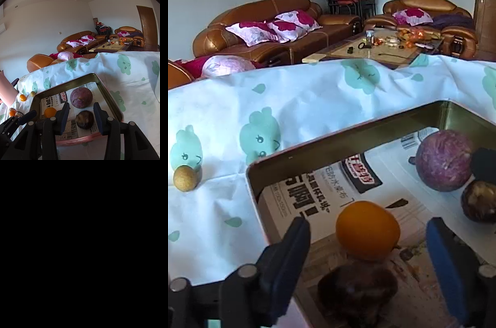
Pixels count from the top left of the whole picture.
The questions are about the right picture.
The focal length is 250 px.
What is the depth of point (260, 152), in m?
0.227
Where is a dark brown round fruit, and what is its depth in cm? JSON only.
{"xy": [485, 201], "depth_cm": 16.0}
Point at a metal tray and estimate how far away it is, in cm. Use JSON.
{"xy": [341, 134], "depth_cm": 19.1}
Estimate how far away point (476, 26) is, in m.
3.479
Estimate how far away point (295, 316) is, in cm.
11.9
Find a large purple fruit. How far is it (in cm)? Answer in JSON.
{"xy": [446, 160], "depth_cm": 17.0}
